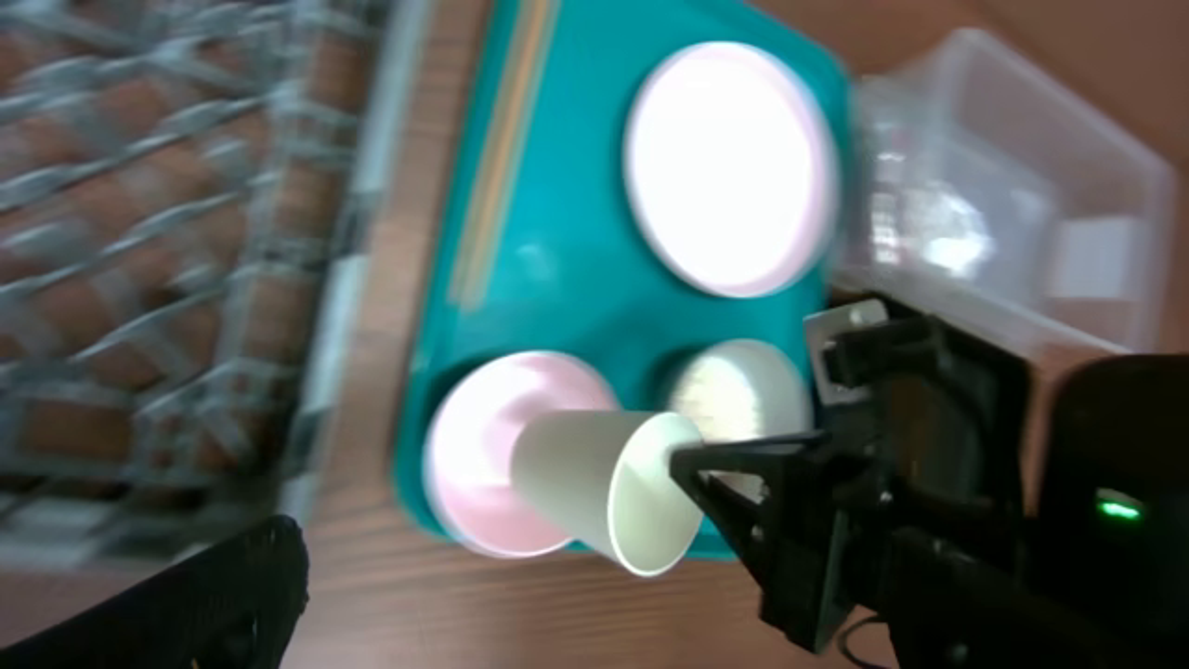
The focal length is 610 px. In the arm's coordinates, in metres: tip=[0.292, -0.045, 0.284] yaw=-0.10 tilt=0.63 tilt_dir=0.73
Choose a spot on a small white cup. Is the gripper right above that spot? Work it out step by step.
Small white cup: pixel (591, 480)
Spot straight below the gripper: (377, 385)
Gap right in the picture ≈ 0.082 m
Gap up in the picture ≈ -0.036 m
Picture right, in the arm's axes = (cos(yaw), sin(yaw)) = (cos(-0.10), sin(-0.10)) = (0.995, -0.100)
Picture up, in the arm's axes = (-sin(yaw), cos(yaw)) = (0.100, 0.995)
Move = gap right · picture right + gap up · picture up = 0.082 · (0.995, -0.100) + (-0.036) · (0.100, 0.995) = (0.078, -0.044) m
New position = tip + move = (0.292, -0.045) + (0.078, -0.044) = (0.370, -0.089) m
Distance to move = √(0.078² + (-0.044)²) = 0.090 m
Lined up (within 0.02 m)? 0.090 ≥ 0.02, so no
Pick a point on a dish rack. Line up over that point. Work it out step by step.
Dish rack: pixel (199, 131)
Spot straight below the gripper: (377, 385)
Gap right in the picture ≈ -0.089 m
Gap up in the picture ≈ 0.135 m
Picture right, in the arm's axes = (cos(yaw), sin(yaw)) = (cos(-0.10), sin(-0.10)) = (0.995, -0.100)
Picture up, in the arm's axes = (-sin(yaw), cos(yaw)) = (0.100, 0.995)
Move = gap right · picture right + gap up · picture up = -0.089 · (0.995, -0.100) + 0.135 · (0.100, 0.995) = (-0.075, 0.143) m
New position = tip + move = (0.292, -0.045) + (-0.075, 0.143) = (0.217, 0.098) m
Distance to move = √((-0.075)² + 0.143²) = 0.161 m
Already lined up (within 0.02 m)? 0.161 ≥ 0.02, so no
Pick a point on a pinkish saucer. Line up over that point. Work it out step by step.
Pinkish saucer: pixel (530, 383)
Spot straight below the gripper: (377, 385)
Gap right in the picture ≈ 0.086 m
Gap up in the picture ≈ 0.001 m
Picture right, in the arm's axes = (cos(yaw), sin(yaw)) = (cos(-0.10), sin(-0.10)) = (0.995, -0.100)
Picture up, in the arm's axes = (-sin(yaw), cos(yaw)) = (0.100, 0.995)
Move = gap right · picture right + gap up · picture up = 0.086 · (0.995, -0.100) + 0.001 · (0.100, 0.995) = (0.086, -0.008) m
New position = tip + move = (0.292, -0.045) + (0.086, -0.008) = (0.378, -0.053) m
Distance to move = √(0.086² + (-0.008)²) = 0.086 m
Already lined up (within 0.02 m)? 0.086 ≥ 0.02, so no
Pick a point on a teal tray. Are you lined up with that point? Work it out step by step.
Teal tray: pixel (550, 281)
Spot straight below the gripper: (377, 385)
Gap right in the picture ≈ 0.109 m
Gap up in the picture ≈ 0.066 m
Picture right, in the arm's axes = (cos(yaw), sin(yaw)) = (cos(-0.10), sin(-0.10)) = (0.995, -0.100)
Picture up, in the arm's axes = (-sin(yaw), cos(yaw)) = (0.100, 0.995)
Move = gap right · picture right + gap up · picture up = 0.109 · (0.995, -0.100) + 0.066 · (0.100, 0.995) = (0.115, 0.055) m
New position = tip + move = (0.292, -0.045) + (0.115, 0.055) = (0.407, 0.010) m
Distance to move = √(0.115² + 0.055²) = 0.127 m
Lined up (within 0.02 m)? 0.127 ≥ 0.02, so no
